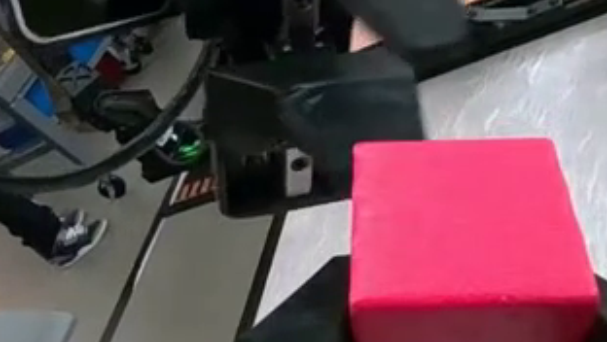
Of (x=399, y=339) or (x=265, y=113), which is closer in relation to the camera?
(x=399, y=339)

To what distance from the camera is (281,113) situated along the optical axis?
165mm

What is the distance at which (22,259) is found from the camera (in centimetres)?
307.4

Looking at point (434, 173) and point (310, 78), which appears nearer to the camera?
point (434, 173)

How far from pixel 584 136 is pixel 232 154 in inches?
13.78

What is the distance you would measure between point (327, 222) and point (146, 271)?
2.092 metres

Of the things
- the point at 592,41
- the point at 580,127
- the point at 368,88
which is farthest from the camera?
the point at 592,41

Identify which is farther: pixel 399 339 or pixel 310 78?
pixel 310 78

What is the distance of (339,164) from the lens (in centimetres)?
14.4

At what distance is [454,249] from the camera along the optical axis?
3.05 inches

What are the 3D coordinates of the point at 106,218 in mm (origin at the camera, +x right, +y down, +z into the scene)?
(-909, 224, 3108)

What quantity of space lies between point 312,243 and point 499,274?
517 millimetres

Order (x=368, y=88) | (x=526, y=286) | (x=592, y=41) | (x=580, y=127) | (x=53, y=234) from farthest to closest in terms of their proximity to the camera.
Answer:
(x=53, y=234) > (x=592, y=41) > (x=580, y=127) > (x=368, y=88) > (x=526, y=286)

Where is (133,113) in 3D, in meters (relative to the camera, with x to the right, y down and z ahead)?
(-0.201, -0.069, 0.796)

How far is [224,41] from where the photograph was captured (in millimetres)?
192

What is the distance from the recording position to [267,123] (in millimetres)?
176

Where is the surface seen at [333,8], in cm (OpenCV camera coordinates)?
(0.9, -4.7, 18.6)

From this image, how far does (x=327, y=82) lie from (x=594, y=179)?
323 mm

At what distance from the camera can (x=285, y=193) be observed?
8.88 inches

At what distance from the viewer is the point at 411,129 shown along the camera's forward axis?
0.500 feet

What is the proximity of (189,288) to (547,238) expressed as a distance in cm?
228.1

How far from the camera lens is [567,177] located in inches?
17.36

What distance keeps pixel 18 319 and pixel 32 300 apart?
1974mm
